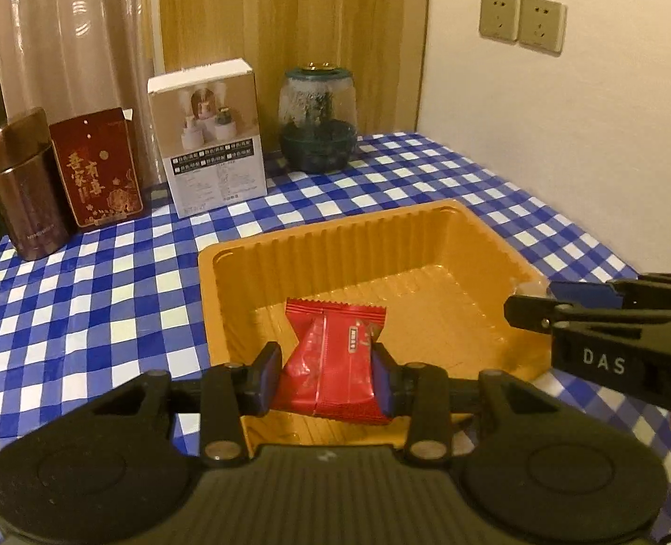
> From the spot at pixel (466, 290), how far is the spot at pixel (69, 223)? In centimetres, please. Tell me briefly.
I get 52.7 centimeters.
> How far is the spot at pixel (574, 246) away from the spot at pixel (296, 408)? In centimetres, please. Tell me briefly.
It comes to 46.9 centimeters.
> At what distance from the camera does the spot at pixel (284, 192) appear? In centimetres, please. Tell me briefly.
About 49.4 centimeters.
> Kindly provide the distance between the spot at pixel (284, 192) and the spot at pixel (182, 0). In centimetres, please. Tell me briefly.
Roughly 34.5 centimeters.
> Check whether the distance from the camera to the spot at pixel (182, 0) exceeds 20 centimeters. Yes or no?
yes
